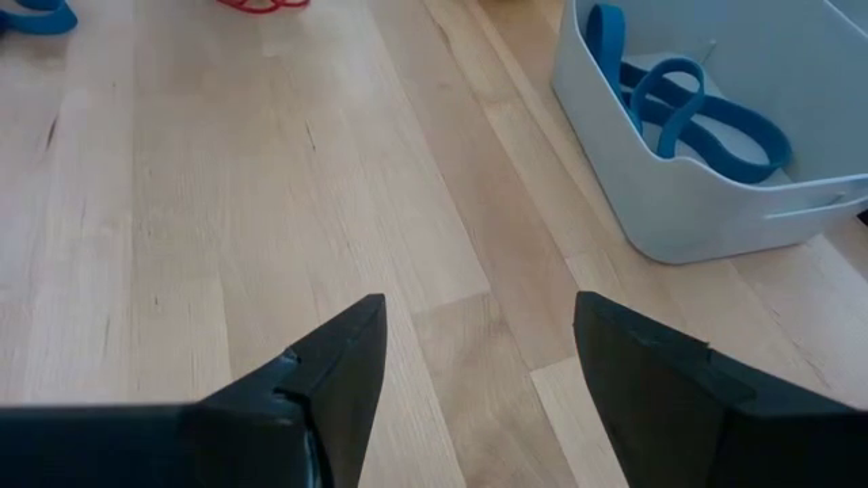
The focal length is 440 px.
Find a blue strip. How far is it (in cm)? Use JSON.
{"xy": [670, 114], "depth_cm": 30.2}
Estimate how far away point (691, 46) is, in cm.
33.8
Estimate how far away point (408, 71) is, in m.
0.337
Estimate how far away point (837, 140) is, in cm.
25.8
